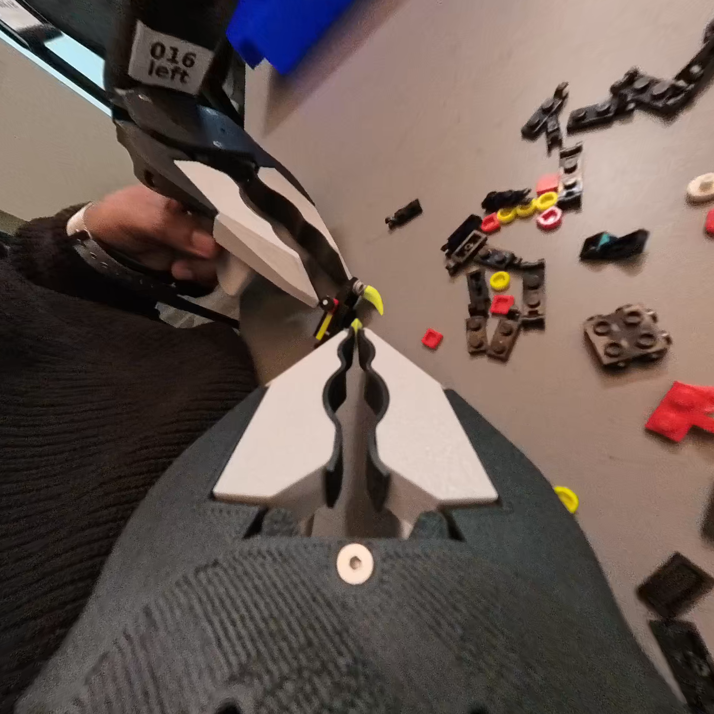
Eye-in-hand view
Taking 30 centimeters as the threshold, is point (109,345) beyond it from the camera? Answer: no
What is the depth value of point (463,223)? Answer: around 14.8 centimeters
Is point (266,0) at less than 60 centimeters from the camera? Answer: yes
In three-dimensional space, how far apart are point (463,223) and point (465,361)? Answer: around 7.0 centimeters
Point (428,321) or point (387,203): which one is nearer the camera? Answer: point (428,321)
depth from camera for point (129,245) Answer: around 21.3 centimeters
